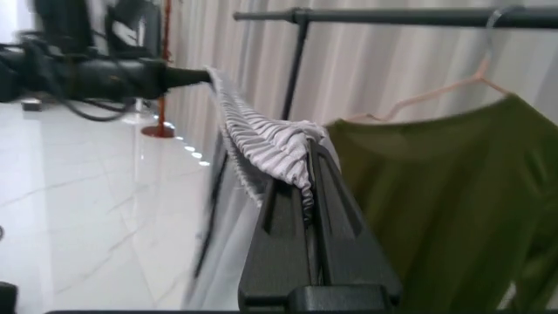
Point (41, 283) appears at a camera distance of 1.09 m.
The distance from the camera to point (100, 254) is 1.31 m.
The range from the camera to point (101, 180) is 1.95 m.
